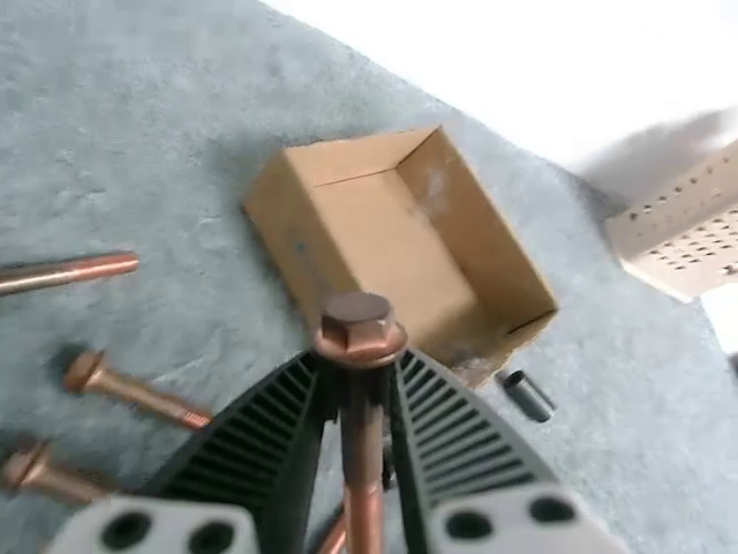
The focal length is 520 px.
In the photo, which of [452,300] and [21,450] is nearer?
[21,450]

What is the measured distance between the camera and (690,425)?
508mm

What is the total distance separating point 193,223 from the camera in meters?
0.28

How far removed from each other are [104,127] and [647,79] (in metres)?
0.47

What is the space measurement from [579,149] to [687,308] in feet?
0.82

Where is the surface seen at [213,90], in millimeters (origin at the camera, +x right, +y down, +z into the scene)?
(-100, -119, 334)

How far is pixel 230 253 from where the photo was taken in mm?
286

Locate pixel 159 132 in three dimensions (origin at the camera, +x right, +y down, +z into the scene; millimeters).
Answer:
(-118, -81, 294)

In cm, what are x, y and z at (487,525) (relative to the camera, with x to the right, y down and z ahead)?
(1.6, 3.4, 7.1)

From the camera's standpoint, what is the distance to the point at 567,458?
37.8cm

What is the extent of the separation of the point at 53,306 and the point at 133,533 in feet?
0.60

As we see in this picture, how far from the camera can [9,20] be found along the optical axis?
26.8cm

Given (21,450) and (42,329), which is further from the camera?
(42,329)

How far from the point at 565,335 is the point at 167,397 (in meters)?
0.34

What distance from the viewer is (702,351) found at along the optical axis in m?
0.61

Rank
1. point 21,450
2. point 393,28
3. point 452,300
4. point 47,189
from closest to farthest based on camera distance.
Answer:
point 21,450 → point 47,189 → point 452,300 → point 393,28

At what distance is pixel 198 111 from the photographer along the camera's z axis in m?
0.32

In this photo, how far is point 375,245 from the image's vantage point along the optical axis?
1.174 ft

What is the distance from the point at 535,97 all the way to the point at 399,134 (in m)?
0.23

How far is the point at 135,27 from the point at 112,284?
176 mm

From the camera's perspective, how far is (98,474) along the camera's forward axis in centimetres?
20.3

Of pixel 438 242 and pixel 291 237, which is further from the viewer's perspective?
pixel 438 242

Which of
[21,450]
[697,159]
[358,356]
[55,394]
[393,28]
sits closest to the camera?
[358,356]
